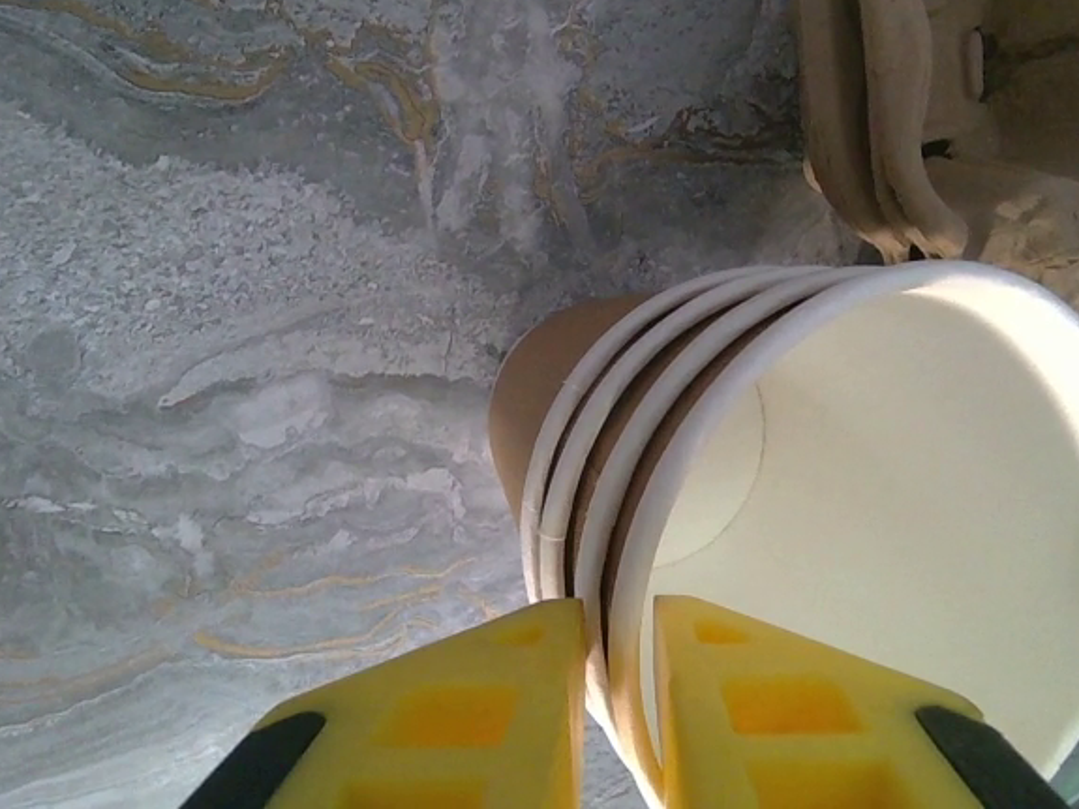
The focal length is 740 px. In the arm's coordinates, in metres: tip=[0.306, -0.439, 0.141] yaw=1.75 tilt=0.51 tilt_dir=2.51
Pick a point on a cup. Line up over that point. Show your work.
Cup: pixel (933, 509)
Where the gripper would land: (614, 636)
Offset right in the image: about 0.075 m
Offset up in the image: about 0.002 m
Image right, in the arm's axes = (cos(yaw), sin(yaw)) = (cos(1.75), sin(1.75)) = (-0.178, 0.984)
Image up, in the arm's axes = (-sin(yaw), cos(yaw)) = (-0.984, -0.178)
Move = offset right * image right + offset up * image up = 0.075 * (-0.178, 0.984) + 0.002 * (-0.984, -0.178) = (-0.015, 0.073) m
Target = tip + move = (0.306, -0.439) + (-0.015, 0.073) = (0.291, -0.366) m
Length of the move = sqrt((-0.015)^2 + 0.073^2) = 0.075 m
Lined up before moving (within 0.02 m)? 0.075 >= 0.02, so no
